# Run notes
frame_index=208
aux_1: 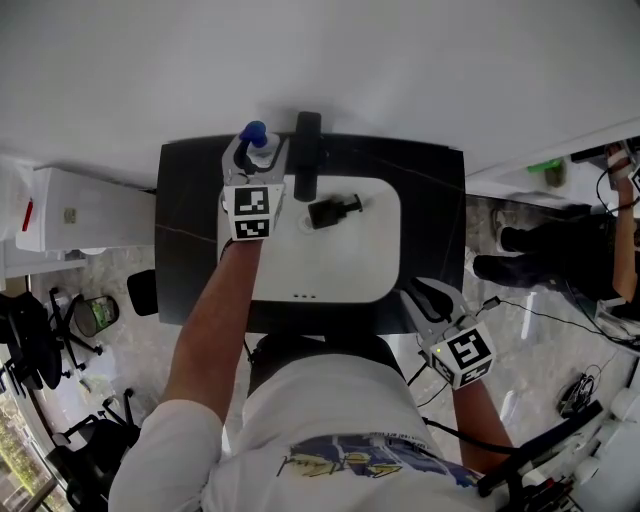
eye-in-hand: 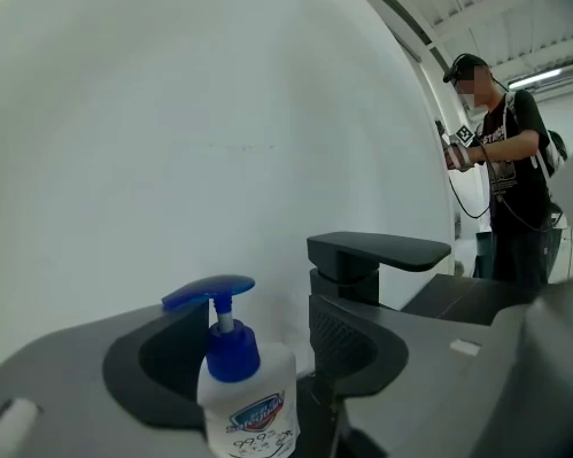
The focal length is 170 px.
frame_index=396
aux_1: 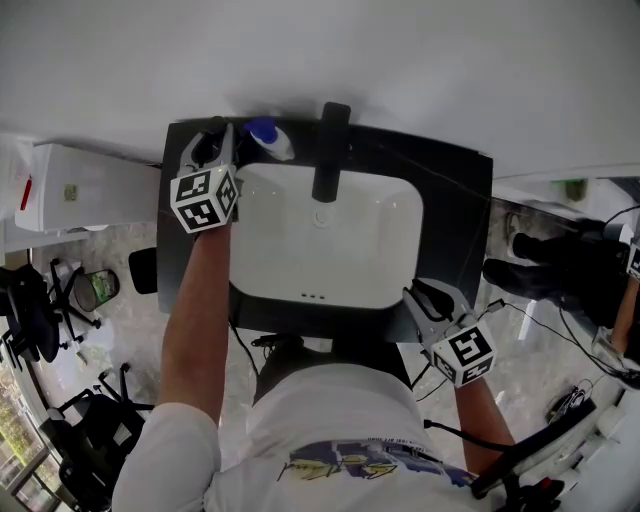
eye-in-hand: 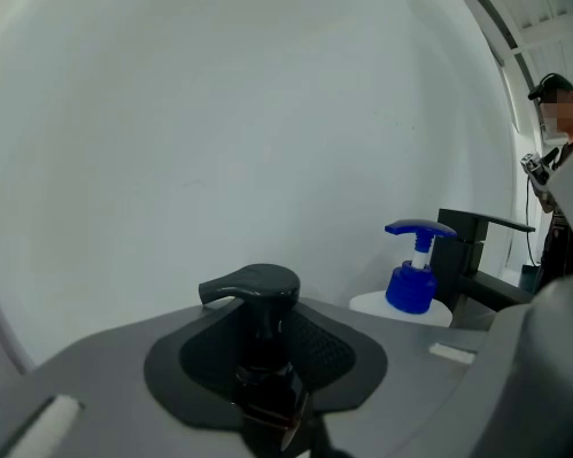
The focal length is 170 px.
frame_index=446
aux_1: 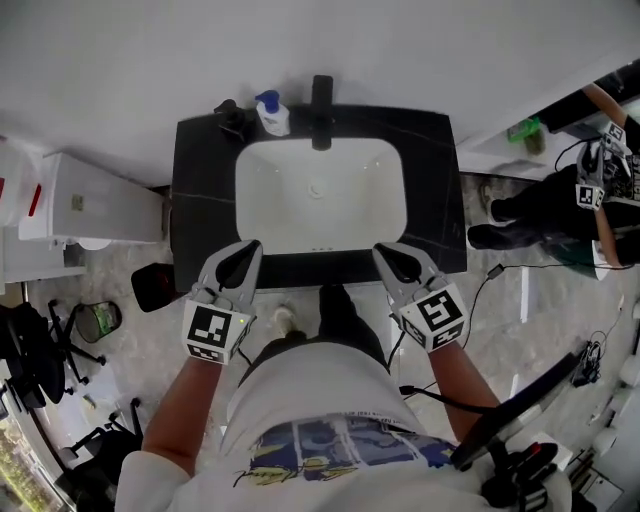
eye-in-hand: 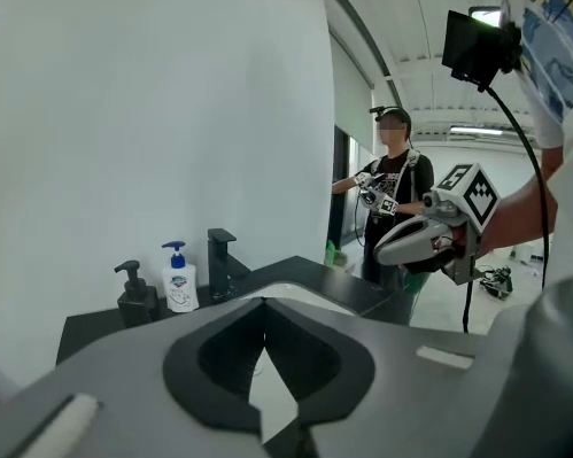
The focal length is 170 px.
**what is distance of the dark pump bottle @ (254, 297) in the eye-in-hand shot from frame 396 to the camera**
Maybe 0.094 metres.

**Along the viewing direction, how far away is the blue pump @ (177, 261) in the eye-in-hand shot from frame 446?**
About 0.326 metres from the camera.

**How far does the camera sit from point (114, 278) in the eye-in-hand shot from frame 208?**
I'd say 0.100 metres.

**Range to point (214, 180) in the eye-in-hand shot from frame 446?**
Roughly 0.426 metres from the viewpoint.

